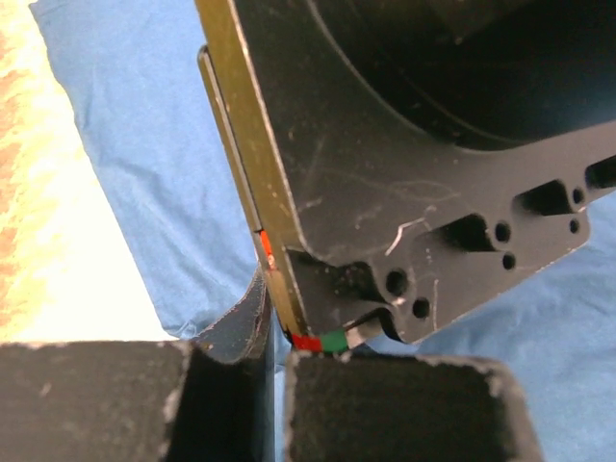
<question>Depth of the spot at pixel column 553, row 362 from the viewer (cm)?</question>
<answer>Depth: 26 cm.</answer>
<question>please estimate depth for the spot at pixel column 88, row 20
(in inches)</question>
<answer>14 in.</answer>
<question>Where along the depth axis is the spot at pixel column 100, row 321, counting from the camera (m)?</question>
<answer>I'd say 0.29 m.</answer>
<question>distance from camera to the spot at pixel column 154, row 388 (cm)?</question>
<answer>I'd estimate 3 cm.</answer>
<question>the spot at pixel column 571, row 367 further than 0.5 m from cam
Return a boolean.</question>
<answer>False</answer>
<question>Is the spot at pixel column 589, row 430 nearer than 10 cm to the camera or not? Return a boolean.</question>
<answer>False</answer>
